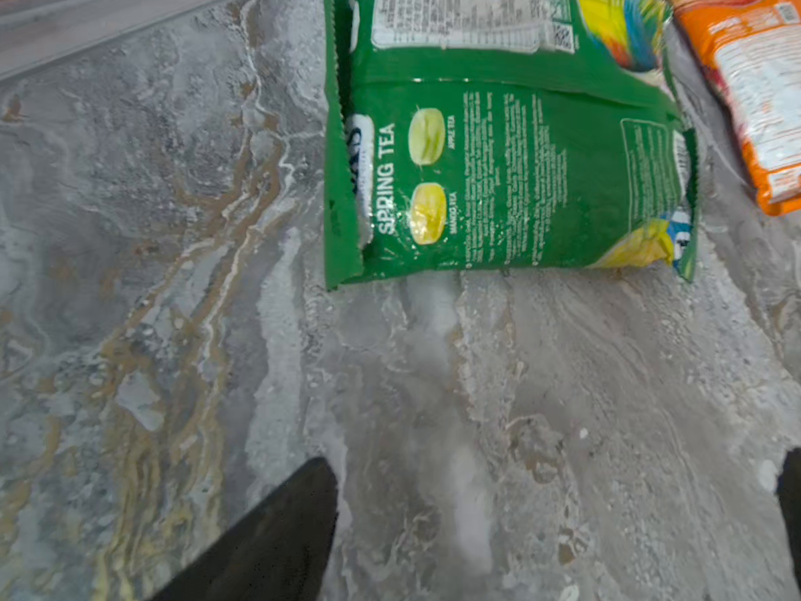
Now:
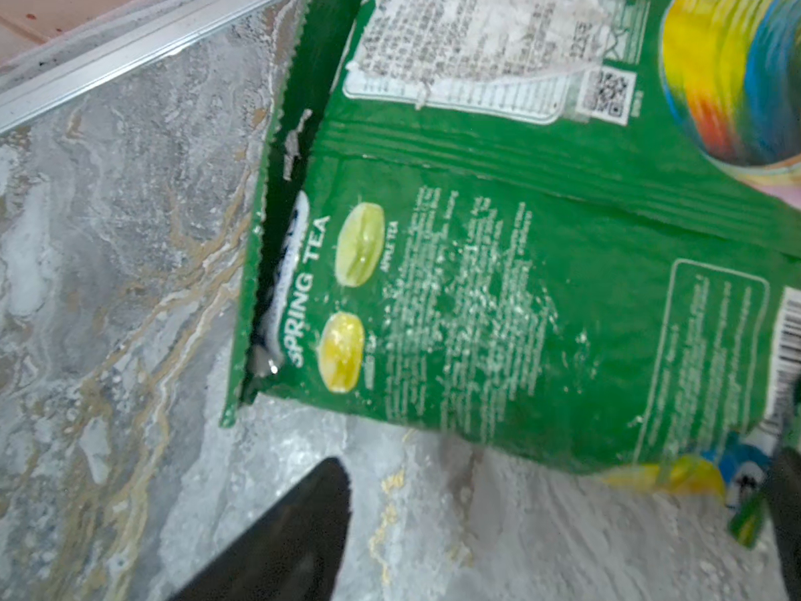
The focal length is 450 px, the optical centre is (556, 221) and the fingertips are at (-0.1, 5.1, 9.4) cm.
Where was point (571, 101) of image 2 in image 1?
[543, 40]
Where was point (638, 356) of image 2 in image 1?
[618, 169]
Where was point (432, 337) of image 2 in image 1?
[496, 184]
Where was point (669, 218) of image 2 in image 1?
[612, 98]
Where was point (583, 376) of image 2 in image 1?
[592, 186]
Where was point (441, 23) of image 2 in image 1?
out of view
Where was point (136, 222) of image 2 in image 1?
[128, 190]
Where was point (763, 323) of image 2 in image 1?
[668, 148]
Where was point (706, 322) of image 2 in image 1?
[644, 148]
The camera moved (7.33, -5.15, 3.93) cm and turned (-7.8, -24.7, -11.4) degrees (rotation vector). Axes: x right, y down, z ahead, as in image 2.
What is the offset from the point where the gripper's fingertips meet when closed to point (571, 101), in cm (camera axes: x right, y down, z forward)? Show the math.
Same point in image 1: (543, 40)
Lens distortion: small
Without the rotation = (543, 40) rotated by (7.8, 24.7, 11.4) degrees = (805, -39)
Parallax in x = 805 − 571 = 234 px
Pixels from centre = 805 − 556 = 249 px
Depth = (focal length × move right − pixels from centre × move ahead) ÷ parallax = (450 × 7.33 − 249 × 3.93) ÷ 234 = (3298.5 − 978.57) ÷ 234 = 2319.93 ÷ 234 = 9.9 cm
Right of the camera = (x − centre x) × depth ÷ focal length = (571 − 556) × 9.9 ÷ 450 = 0.3 cm
Down from the camera = (y − centre y) × depth ÷ focal length = (101 − 221) × 9.9 ÷ 450 = -2.6 cm
Offset = (right, down, depth) − fingertips = (0.3, -2.6, 9.9) − (-0.1, 5.1, 9.4) = (0.4, -7.7, 0.5) cm
Would closing now pinch that exact spot? no
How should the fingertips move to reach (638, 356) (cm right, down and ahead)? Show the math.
Same point in image 1: (618, 169)
Lens distortion: small
Without the rotation = (618, 169) rotated by (7.8, 24.7, 11.4) degrees = (866, 128)
Parallax in x = 866 − 638 = 228 px
Pixels from centre = 866 − 556 = 310 px
Depth = (focal length × move right − pixels from centre × move ahead) ÷ parallax = (450 × 7.33 − 310 × 3.93) ÷ 228 = (3298.5 − 1218.3) ÷ 228 = 2080.2 ÷ 228 = 9.1 cm
Right of the camera = (x − centre x) × depth ÷ focal length = (638 − 556) × 9.1 ÷ 450 = 1.7 cm
Down from the camera = (y − centre y) × depth ÷ focal length = (356 − 221) × 9.1 ÷ 450 = 2.7 cm
Offset = (right, down, depth) − fingertips = (1.7, 2.7, 9.1) − (-0.1, 5.1, 9.4) = (1.8, -2.4, -0.3) cm
Would closing now pinch that exact spot? no
